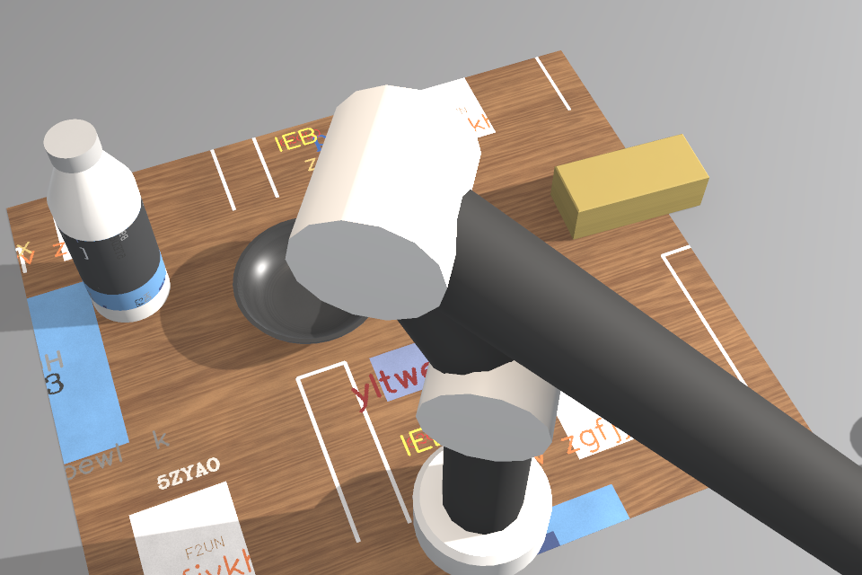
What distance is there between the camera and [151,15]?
905 mm

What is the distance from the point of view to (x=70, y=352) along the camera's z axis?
0.722 metres

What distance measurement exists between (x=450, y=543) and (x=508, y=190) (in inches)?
11.46

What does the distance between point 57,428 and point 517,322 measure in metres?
0.389

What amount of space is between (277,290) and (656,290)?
0.263 meters

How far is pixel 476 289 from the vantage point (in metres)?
0.415

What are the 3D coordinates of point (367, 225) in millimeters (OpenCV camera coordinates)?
(-22, -22, 378)

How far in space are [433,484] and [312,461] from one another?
88 mm

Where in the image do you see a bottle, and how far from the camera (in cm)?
[104, 225], 65.0 cm

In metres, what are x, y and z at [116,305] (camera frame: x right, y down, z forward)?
(-0.208, 0.012, 0.718)

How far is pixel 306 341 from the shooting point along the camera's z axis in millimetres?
698

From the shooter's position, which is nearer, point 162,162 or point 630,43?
point 162,162

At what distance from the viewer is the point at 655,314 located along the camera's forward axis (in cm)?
74.1

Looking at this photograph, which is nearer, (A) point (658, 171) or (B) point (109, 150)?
(A) point (658, 171)

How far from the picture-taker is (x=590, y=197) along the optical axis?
75.5cm

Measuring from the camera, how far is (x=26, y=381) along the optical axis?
71.0 cm

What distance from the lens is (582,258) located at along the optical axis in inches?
30.18
